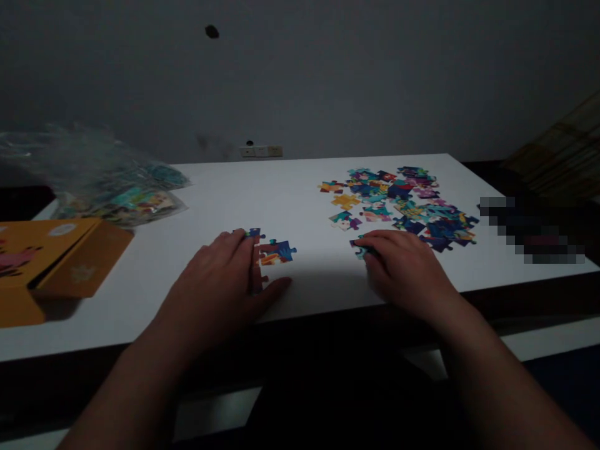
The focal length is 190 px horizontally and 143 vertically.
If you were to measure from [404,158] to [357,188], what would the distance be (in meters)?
0.213

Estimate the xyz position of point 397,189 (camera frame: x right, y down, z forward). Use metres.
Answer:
(0.213, -0.101, 0.393)

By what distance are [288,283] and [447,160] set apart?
1.843 feet

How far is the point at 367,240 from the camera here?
0.892 ft

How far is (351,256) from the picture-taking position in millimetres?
293

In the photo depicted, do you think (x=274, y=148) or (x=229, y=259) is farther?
(x=274, y=148)

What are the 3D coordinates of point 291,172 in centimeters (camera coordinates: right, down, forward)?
(-1.8, -15.9, 45.1)

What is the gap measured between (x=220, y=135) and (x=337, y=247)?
1.270 metres

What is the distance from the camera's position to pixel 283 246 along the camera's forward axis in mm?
311

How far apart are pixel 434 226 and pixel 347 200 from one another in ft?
0.554

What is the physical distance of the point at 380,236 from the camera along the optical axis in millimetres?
271

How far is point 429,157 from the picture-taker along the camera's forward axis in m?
0.480

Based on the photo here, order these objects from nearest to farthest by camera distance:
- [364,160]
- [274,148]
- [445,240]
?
[445,240] < [364,160] < [274,148]

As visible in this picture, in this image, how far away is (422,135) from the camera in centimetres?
119.2

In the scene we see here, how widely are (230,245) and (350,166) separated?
366 mm

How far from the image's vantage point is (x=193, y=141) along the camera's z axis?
1205 millimetres

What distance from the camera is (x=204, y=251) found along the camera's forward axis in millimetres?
288

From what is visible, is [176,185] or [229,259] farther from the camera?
[176,185]

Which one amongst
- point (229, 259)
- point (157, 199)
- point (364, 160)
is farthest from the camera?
point (364, 160)

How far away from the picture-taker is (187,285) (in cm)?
23.2

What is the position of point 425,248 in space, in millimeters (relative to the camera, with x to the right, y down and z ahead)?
(172, 43, 247)

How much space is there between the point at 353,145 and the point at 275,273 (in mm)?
1266
